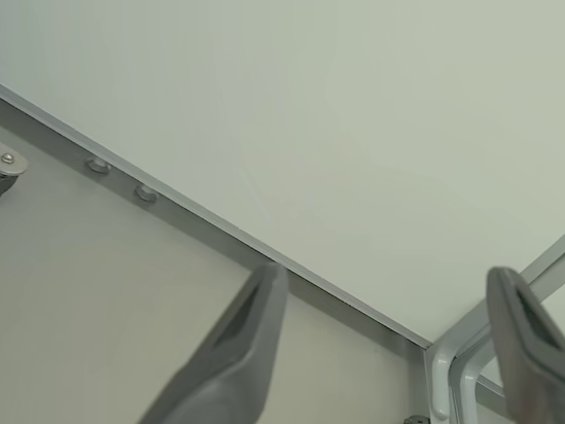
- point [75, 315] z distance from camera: 67.7 cm
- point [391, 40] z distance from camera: 66.5 cm
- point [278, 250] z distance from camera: 85.7 cm
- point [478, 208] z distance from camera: 76.1 cm
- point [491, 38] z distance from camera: 64.1 cm
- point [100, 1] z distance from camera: 70.6 cm
